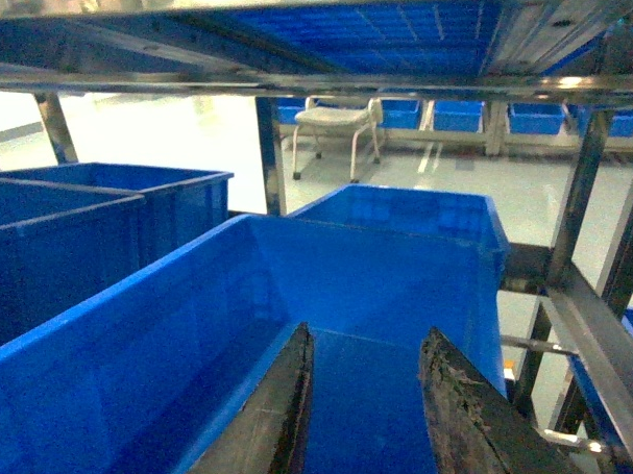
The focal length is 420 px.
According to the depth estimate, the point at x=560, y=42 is 21 cm from the camera.
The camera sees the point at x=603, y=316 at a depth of 65 cm.
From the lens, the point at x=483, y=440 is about 7 cm away.
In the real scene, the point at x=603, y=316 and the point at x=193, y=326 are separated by 63 cm, point to point.
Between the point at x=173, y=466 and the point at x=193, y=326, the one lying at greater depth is the point at x=193, y=326.
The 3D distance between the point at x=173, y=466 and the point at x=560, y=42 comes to 44 cm.
